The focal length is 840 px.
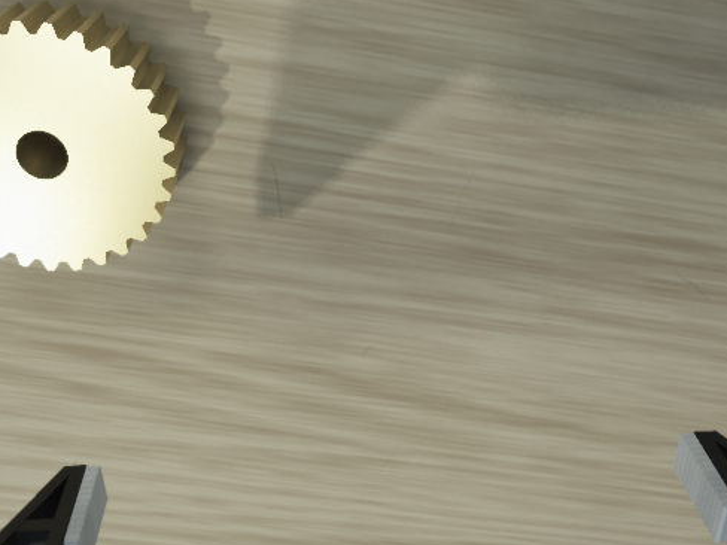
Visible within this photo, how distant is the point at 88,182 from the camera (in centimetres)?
15.8

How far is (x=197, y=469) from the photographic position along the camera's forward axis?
21.7 cm

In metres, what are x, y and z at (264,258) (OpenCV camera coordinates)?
(-0.022, -0.003, 0.187)

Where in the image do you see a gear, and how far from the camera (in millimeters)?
(61, 99), 150 millimeters

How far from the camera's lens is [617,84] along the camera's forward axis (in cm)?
17.2

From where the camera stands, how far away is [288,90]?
169mm

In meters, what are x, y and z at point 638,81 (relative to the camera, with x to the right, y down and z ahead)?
(0.055, -0.038, 0.172)

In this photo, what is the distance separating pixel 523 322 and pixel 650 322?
0.097ft

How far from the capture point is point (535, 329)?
0.20 m

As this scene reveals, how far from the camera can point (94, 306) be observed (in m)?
0.19

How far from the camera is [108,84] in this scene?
0.15 meters

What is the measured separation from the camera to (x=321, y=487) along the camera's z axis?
0.729ft
